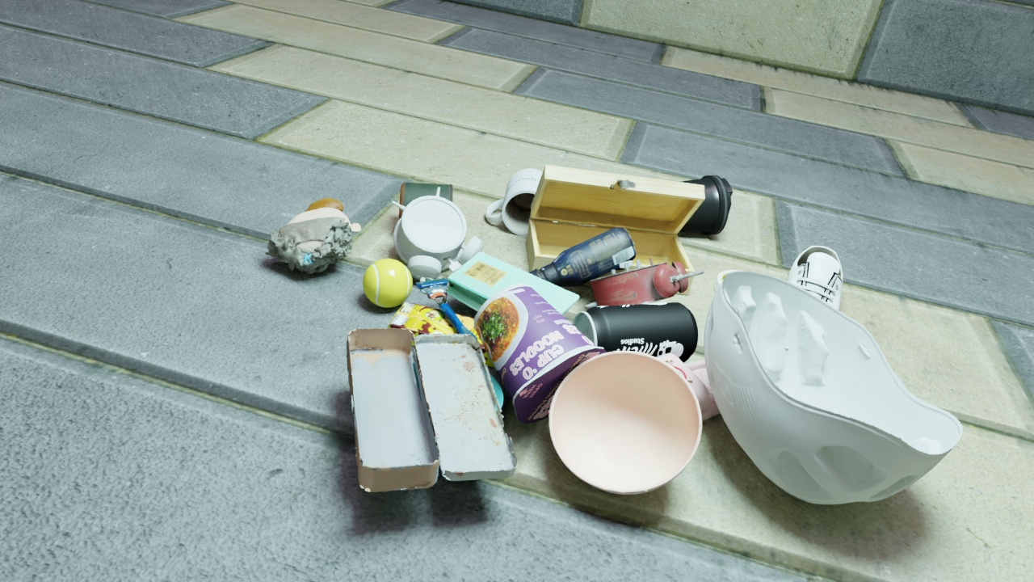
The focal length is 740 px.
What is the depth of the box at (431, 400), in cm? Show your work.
Endpoints: (355, 440), (511, 440)
Real size ≈ 15.7 cm
Size in pixels = 511 - 355 = 156 px
Depth = focal length × real size / size in pixels = 740 × 15.7 / 156 = 74.5 cm
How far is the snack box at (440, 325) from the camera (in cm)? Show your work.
Endpoints: (390, 321), (482, 342)
Real size ≈ 12.1 cm
Size in pixels = √((482 - 390)² + (342 - 321)²) = 94 px
Depth = focal length × real size / size in pixels = 740 × 12.1 / 94 = 95.3 cm
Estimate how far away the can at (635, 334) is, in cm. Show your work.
Endpoints: (574, 319), (698, 334)
Real size ≈ 16.0 cm
Size in pixels = √((698 - 574)² + (334 - 319)²) = 125 px
Depth = focal length × real size / size in pixels = 740 × 16.0 / 125 = 94.7 cm
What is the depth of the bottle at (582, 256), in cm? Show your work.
Endpoints: (540, 278), (631, 237)
Real size ≈ 14.3 cm
Size in pixels = √((631 - 540)² + (278 - 237)²) = 100 px
Depth = focal length × real size / size in pixels = 740 × 14.3 / 100 = 105.8 cm
